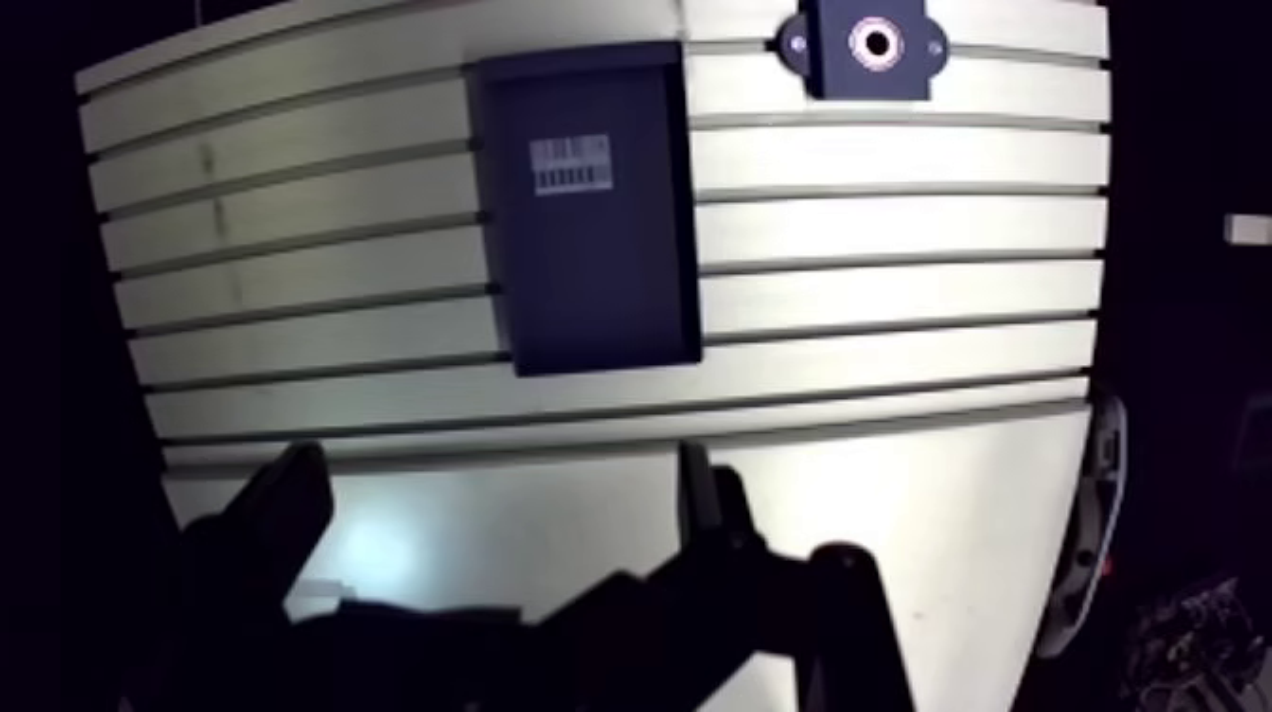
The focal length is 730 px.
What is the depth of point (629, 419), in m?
0.53
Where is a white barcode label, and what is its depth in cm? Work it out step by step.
Pixel: (572, 167)
Edges: (533, 168), (611, 161)
Size in the image = √((611 - 533)² + (168 - 161)²) = 78 px
Physical size ≈ 5.0 cm
Distance = focal length · physical size / size in the image = 730 · 5.0 / 78 = 46.8 cm
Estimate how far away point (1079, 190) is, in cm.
46.7
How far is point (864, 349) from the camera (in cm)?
50.9
